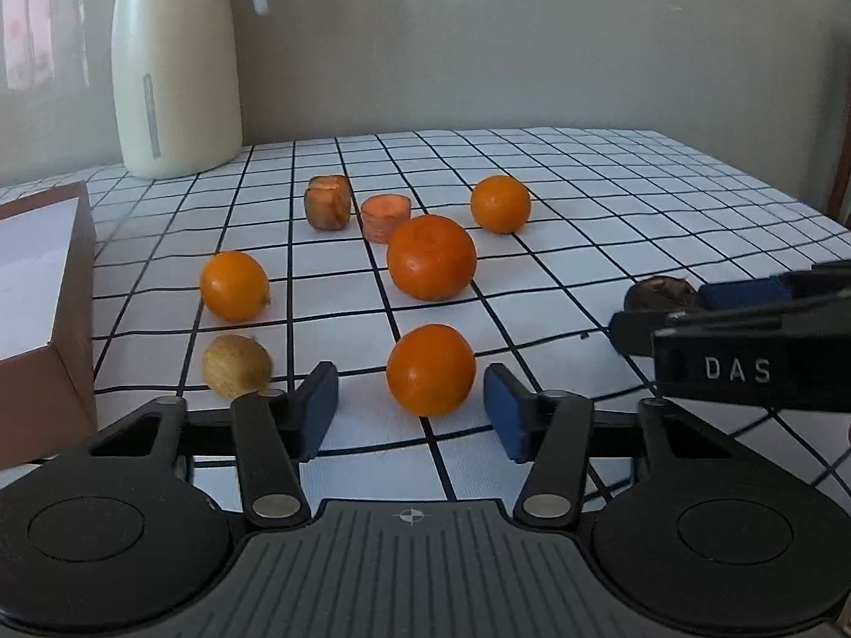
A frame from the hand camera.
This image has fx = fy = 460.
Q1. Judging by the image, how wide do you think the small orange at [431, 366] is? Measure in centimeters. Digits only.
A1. 3.1

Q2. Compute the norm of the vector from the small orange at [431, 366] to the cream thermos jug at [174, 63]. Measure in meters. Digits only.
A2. 0.369

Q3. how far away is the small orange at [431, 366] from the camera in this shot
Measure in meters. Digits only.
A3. 0.149

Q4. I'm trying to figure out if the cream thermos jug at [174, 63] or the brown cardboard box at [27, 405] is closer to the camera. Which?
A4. brown cardboard box

